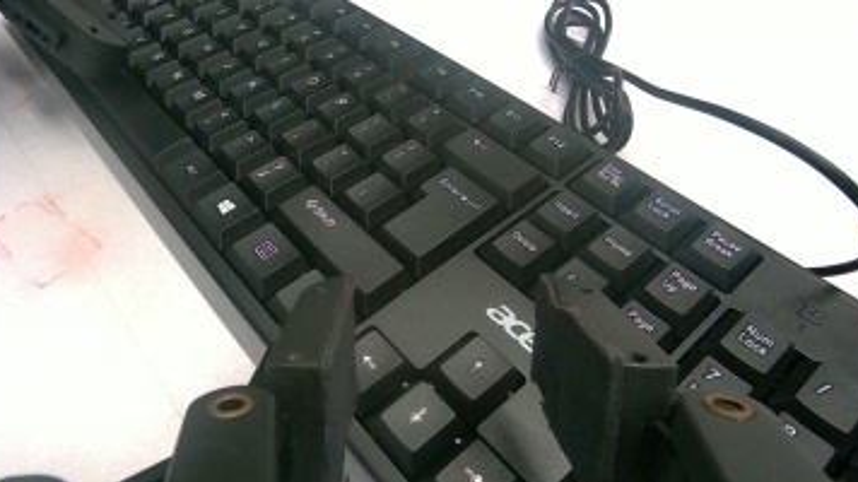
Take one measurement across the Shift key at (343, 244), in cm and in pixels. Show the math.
Actual span ~ 1.7 cm
Edge pixels: (318, 269), (360, 229)
Span in pixels = sqrt((360 - 318)**2 + (269 - 229)**2) = 58 px
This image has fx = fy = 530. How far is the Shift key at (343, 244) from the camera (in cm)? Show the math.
Depth = focal length * actual span / span in pixels = 530 * 1.7 / 58 = 15.5 cm
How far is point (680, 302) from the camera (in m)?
0.137
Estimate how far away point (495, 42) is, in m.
0.259
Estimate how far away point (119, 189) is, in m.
0.200
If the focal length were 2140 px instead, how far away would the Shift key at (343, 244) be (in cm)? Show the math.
Depth = focal length * actual span / span in pixels = 2140 * 1.7 / 58 = 62.7 cm
